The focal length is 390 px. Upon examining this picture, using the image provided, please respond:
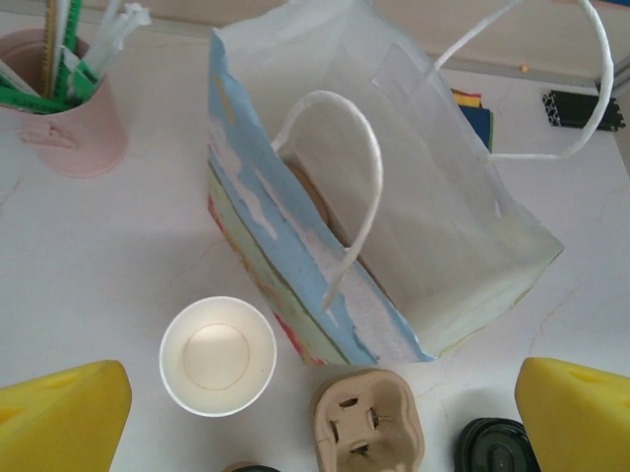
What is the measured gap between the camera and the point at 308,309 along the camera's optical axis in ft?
0.98

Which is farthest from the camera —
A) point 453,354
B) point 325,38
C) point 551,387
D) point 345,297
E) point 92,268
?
point 453,354

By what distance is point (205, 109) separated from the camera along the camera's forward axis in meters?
0.49

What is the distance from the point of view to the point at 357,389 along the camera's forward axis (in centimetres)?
37.3

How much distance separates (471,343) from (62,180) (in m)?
0.51

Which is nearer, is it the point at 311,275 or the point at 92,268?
the point at 311,275

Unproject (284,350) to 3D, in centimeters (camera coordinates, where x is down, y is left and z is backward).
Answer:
(12.6, 3.3, -42.3)

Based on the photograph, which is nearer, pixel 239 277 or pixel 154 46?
pixel 239 277

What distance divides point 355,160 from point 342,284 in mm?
159

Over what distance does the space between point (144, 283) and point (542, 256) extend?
36.3 centimetres

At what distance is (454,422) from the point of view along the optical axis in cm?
44.7

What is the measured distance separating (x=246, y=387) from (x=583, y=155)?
667 millimetres

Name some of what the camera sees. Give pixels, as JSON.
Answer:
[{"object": "bag", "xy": [374, 197]}]

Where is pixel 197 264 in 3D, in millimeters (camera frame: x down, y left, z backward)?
(32, 130, -426)

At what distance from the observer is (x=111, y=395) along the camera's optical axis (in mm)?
88

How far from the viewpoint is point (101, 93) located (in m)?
0.35

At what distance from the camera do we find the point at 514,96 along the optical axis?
0.66m

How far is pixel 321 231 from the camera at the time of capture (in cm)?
19.8
